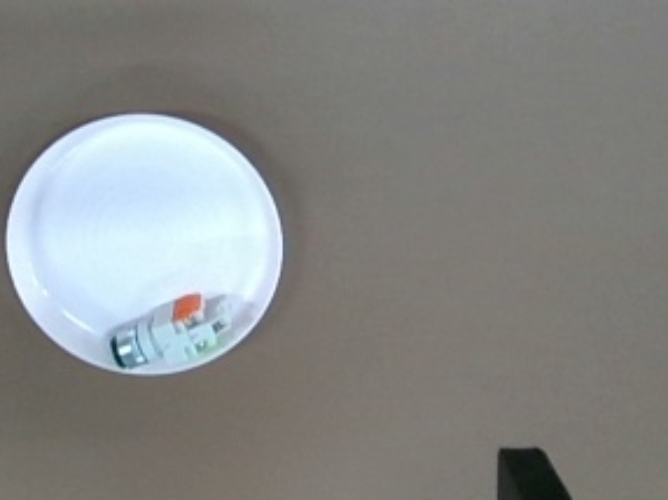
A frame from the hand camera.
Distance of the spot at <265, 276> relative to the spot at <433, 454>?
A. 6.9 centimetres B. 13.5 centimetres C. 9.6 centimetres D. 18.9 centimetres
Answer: D. 18.9 centimetres
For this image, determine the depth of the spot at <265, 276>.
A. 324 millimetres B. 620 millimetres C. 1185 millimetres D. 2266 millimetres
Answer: B. 620 millimetres
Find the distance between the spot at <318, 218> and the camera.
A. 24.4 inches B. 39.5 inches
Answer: A. 24.4 inches
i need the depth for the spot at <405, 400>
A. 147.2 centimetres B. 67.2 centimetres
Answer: B. 67.2 centimetres
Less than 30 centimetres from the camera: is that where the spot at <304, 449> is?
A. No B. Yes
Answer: A. No
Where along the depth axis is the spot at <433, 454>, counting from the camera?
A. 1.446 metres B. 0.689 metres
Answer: B. 0.689 metres
